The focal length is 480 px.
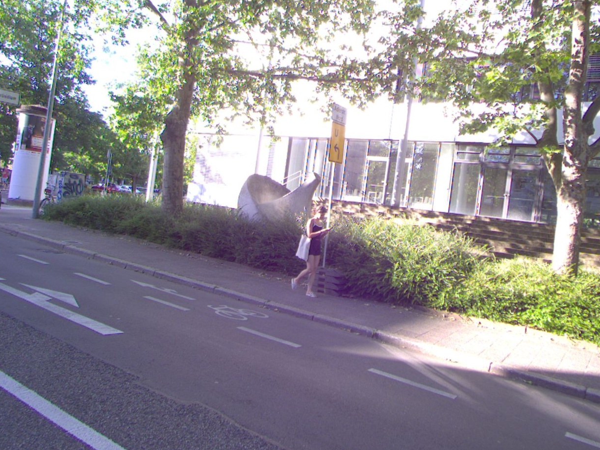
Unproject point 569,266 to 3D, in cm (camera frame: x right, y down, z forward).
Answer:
(443, 66, 773)

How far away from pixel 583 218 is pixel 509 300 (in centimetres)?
176

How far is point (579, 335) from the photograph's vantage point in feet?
23.4

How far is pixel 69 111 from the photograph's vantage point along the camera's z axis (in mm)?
41347

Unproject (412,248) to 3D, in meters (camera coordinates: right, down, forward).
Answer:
(2.06, 0.42, 8.77)

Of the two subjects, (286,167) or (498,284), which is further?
(286,167)

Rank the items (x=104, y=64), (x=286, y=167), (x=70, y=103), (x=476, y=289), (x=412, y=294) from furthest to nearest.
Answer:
(x=70, y=103) → (x=286, y=167) → (x=104, y=64) → (x=412, y=294) → (x=476, y=289)

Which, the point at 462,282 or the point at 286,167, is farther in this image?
the point at 286,167

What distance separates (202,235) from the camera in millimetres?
11877

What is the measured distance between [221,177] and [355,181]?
927cm

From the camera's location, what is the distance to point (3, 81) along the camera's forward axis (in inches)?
1805

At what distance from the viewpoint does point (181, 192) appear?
45.3ft

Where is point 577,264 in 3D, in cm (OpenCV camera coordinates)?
(458, 63, 773)

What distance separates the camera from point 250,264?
36.1 ft

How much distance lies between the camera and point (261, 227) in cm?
1131

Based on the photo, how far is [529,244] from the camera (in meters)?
14.4

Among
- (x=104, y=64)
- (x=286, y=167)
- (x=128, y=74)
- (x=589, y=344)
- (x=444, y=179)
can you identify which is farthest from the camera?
(x=286, y=167)

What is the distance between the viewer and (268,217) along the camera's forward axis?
11636 mm

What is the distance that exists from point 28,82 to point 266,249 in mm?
36790

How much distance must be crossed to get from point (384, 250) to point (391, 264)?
40cm

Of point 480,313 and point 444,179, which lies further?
point 444,179

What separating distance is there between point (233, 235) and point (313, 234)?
3017 mm

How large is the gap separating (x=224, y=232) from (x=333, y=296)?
11.6 ft
